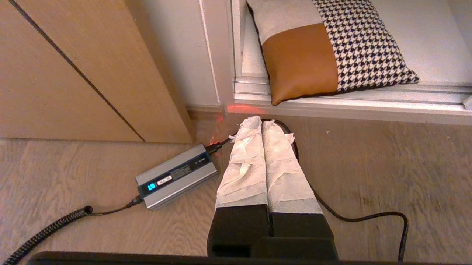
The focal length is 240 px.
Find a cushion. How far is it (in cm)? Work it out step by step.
Location: (354, 41)
Opposite edges: (262, 52), (389, 32)
Size in pixels = sqrt((389 - 262)**2 + (52 - 32)**2) = 129 px
Actual size ~ 40.2 cm
Distance = focal length * actual size / size in pixels = 240 * 40.2 / 129 = 74.8 cm
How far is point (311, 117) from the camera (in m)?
0.832
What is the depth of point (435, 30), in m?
0.877
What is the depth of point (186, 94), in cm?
73.8
